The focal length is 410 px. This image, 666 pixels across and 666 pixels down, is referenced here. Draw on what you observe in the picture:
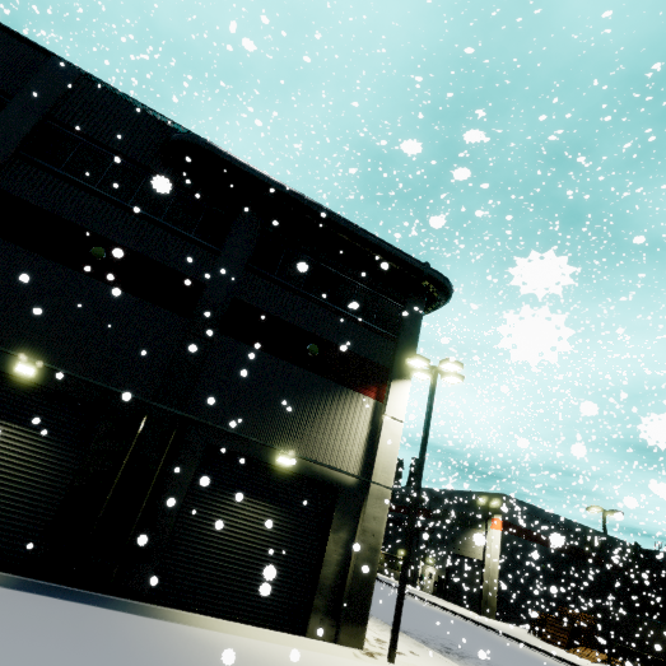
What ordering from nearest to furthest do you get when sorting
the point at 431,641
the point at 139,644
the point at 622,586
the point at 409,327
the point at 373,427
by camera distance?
the point at 139,644
the point at 373,427
the point at 409,327
the point at 431,641
the point at 622,586

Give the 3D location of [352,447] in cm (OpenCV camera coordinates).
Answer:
(66, 420, 1514)

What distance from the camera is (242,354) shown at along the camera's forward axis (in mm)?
14175

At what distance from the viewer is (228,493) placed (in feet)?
42.8

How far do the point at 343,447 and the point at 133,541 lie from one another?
23.6 feet

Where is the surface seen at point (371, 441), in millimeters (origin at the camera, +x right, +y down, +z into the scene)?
(1403, 4079, 15581)

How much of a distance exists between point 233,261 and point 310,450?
7.31m

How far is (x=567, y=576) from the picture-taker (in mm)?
43521

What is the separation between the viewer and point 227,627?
1106 centimetres

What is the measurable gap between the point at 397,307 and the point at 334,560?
33.4 ft

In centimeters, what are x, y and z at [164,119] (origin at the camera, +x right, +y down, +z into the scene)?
(-645, -817, 1511)

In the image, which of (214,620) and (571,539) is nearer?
(214,620)

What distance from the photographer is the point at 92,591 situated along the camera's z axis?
408 inches

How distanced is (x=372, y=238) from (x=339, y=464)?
29.1 feet

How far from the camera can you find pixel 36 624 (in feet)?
24.7

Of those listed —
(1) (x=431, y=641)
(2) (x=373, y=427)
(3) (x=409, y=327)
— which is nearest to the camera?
(2) (x=373, y=427)

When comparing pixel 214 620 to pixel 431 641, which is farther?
pixel 431 641

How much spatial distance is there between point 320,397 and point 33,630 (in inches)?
383

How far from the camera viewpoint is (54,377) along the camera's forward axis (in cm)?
1139

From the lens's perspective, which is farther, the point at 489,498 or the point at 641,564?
the point at 641,564

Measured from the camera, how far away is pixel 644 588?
47.8 m

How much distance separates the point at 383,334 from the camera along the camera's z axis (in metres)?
17.3

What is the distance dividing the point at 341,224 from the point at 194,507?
37.2ft
